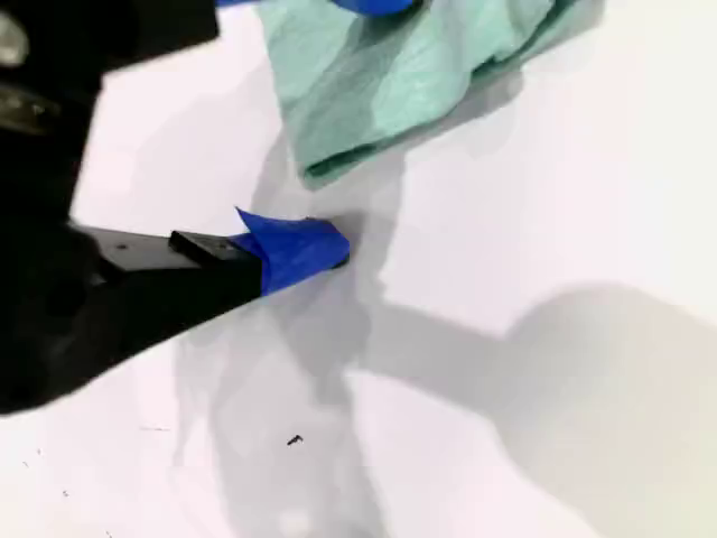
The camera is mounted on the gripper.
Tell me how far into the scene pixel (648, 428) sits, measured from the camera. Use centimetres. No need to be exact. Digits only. 7
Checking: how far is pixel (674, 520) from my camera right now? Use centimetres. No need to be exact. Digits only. 7
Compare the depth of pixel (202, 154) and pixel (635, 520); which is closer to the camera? pixel (635, 520)
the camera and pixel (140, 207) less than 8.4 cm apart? No
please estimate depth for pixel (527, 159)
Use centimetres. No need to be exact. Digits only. 8
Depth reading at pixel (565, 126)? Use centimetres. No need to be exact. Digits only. 7
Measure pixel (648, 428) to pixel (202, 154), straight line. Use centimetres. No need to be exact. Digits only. 11
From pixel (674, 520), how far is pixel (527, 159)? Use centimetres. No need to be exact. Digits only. 6
